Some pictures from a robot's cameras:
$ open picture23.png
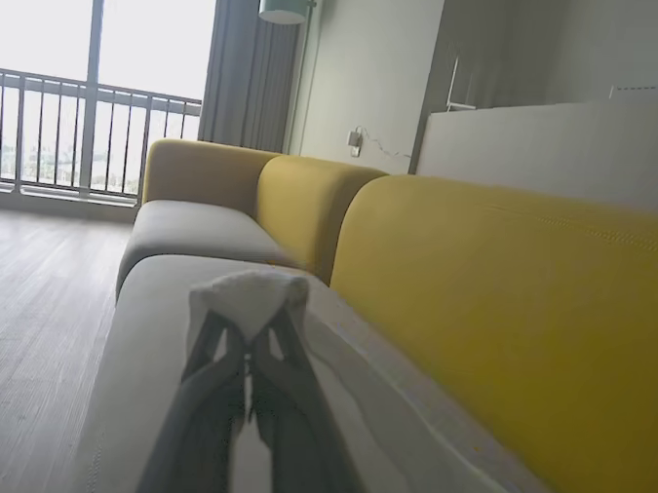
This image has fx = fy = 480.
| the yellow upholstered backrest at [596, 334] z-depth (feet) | 2.1 |
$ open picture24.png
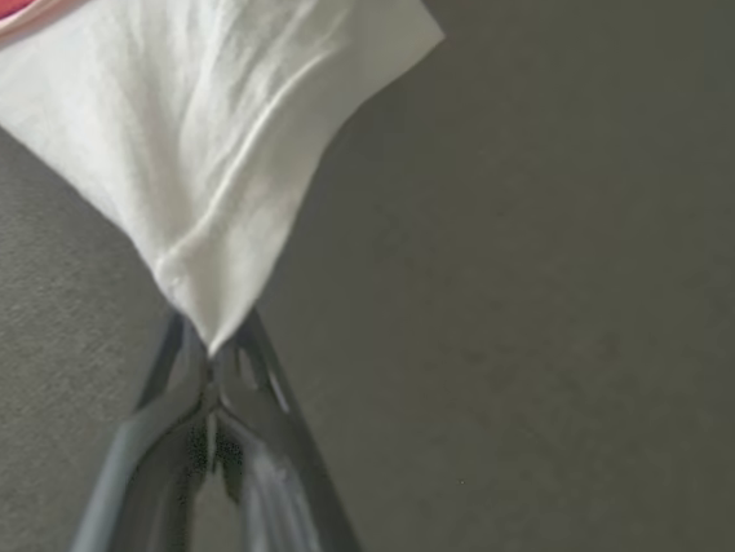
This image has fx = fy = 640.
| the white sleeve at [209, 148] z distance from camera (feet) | 0.4 |
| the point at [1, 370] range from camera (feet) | 0.5 |
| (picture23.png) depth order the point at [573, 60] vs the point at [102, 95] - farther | point at [102, 95] |
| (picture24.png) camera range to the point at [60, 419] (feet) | 0.5 |
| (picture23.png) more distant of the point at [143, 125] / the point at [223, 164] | point at [143, 125] |
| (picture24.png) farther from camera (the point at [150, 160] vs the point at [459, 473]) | point at [459, 473] |
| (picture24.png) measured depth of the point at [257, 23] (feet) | 0.4 |
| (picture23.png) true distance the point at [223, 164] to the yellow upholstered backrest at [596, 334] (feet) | 6.3 |
